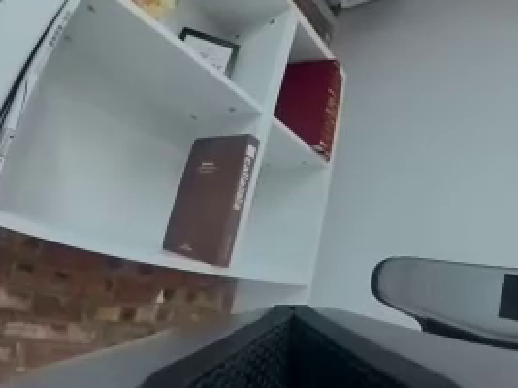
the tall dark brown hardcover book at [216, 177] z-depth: 53.6 centimeters
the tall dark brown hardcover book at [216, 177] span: 23.5 centimeters
